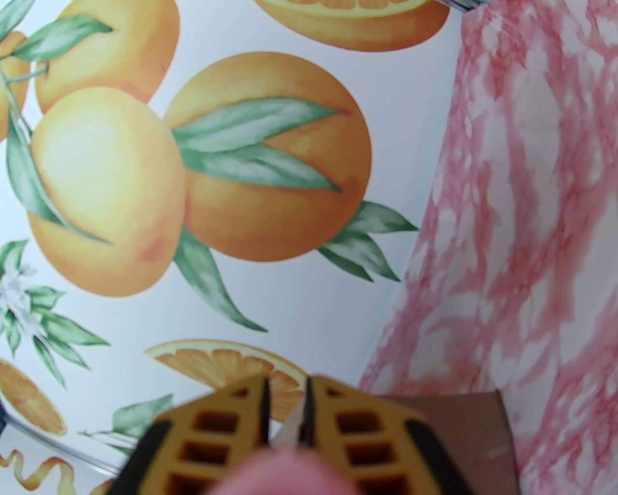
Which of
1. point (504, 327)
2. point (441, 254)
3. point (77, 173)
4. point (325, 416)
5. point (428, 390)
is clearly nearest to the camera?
point (325, 416)

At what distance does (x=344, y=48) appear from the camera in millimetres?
347

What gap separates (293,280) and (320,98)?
0.242 m

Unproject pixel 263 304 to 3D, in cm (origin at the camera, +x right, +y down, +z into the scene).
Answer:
(-3.6, 10.2, 45.0)

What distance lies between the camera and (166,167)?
382mm

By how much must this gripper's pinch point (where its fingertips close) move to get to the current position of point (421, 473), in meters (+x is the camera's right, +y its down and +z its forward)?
(0.022, -0.005, -0.049)

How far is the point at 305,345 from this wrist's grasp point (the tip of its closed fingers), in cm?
40.7

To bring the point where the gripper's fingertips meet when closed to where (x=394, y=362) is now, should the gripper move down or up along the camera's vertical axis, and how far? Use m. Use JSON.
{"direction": "down", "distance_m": 0.123}

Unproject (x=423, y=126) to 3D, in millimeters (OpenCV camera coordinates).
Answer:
(176, -140, 381)

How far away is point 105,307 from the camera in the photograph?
443 mm

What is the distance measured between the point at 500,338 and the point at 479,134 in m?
0.210

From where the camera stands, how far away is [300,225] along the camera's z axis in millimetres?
415

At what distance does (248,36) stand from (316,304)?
1.225 ft

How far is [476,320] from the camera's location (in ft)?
0.816

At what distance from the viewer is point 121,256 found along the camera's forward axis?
1.368 feet

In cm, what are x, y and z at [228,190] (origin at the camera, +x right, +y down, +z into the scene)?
(-7.6, -5.2, 39.7)

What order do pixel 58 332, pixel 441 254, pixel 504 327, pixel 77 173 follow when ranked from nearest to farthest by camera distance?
pixel 504 327 < pixel 441 254 < pixel 77 173 < pixel 58 332

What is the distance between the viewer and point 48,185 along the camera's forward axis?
37.5 cm

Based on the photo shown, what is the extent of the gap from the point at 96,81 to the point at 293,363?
515mm

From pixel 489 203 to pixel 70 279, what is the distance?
0.582m

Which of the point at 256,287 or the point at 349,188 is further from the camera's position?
the point at 256,287

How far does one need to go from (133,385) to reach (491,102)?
700 mm

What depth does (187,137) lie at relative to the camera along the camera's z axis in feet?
1.222

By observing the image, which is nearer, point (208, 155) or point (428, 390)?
point (428, 390)

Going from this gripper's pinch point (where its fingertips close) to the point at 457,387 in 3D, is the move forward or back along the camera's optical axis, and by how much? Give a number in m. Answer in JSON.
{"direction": "forward", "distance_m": 0.156}

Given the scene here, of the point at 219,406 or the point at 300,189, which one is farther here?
the point at 300,189

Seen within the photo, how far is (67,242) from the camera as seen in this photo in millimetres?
405
